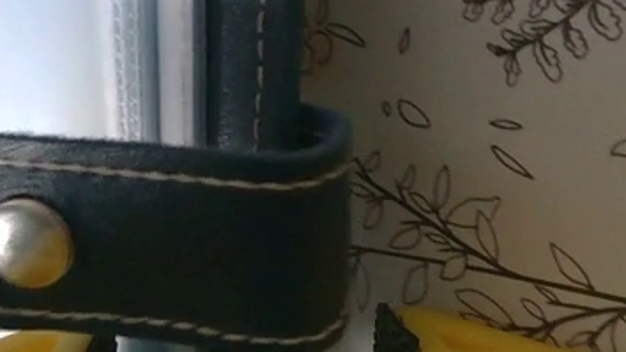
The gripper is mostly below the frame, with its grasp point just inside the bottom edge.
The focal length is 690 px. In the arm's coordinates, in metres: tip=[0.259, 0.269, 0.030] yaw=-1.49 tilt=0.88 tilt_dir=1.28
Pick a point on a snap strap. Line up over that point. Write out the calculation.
Snap strap: at (137, 248)
Spot straight below the gripper: (247, 342)
Error right in the picture ≈ 0.014 m, ignoring height (the point only appears left of the landing spot because of the viewpoint)
Error up in the picture ≈ 0.025 m
Picture right, in the arm's axes = (cos(yaw), sin(yaw)) = (cos(-1.49), sin(-1.49)) = (0.081, -0.997)
Picture up, in the arm's axes = (-sin(yaw), cos(yaw)) = (0.997, 0.081)
Move = error right × picture right + error up × picture up = 0.014 × (0.081, -0.997) + 0.025 × (0.997, 0.081) = (0.026, -0.012) m
Target = tip + move = (0.259, 0.269) + (0.026, -0.012) = (0.285, 0.257) m
Distance to move = √(0.026² + (-0.012)²) = 0.029 m
Lined up to begin with (within 0.02 m)? 0.029 ≥ 0.02, so no
